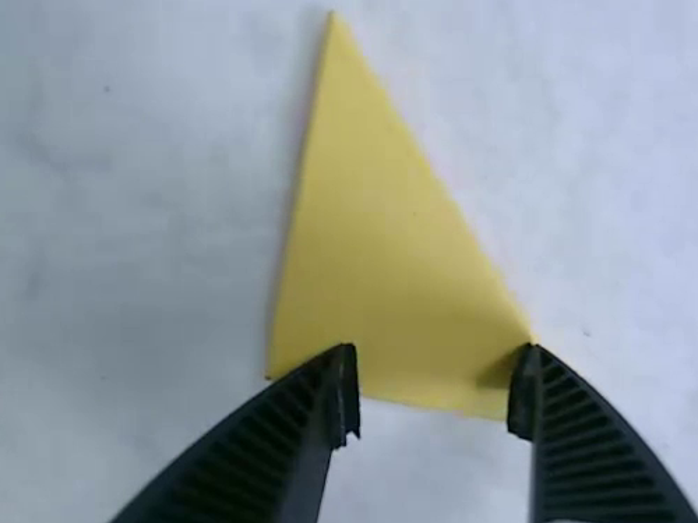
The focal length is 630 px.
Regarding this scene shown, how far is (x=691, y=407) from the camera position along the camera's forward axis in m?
0.147

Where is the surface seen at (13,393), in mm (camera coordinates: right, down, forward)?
(-84, 33, 163)

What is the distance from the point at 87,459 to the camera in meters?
0.168

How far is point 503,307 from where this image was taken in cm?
13.8

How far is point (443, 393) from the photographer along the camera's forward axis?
146 millimetres

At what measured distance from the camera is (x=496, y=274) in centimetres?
13.7

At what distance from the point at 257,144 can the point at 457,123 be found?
0.137ft

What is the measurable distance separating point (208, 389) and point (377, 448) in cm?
4.4

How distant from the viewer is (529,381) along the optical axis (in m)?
0.120

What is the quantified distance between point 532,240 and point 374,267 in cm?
3.5

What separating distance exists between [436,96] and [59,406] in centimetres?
12.0

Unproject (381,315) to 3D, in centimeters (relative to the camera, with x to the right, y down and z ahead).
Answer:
(0.7, 1.2, 13.9)

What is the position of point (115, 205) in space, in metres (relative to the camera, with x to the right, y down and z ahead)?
(-0.051, -0.012, 0.143)

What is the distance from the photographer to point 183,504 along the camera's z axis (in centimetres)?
8.9

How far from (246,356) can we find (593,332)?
0.081 m

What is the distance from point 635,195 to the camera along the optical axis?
131mm

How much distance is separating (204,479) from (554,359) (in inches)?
2.69

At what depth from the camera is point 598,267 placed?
13.7 cm
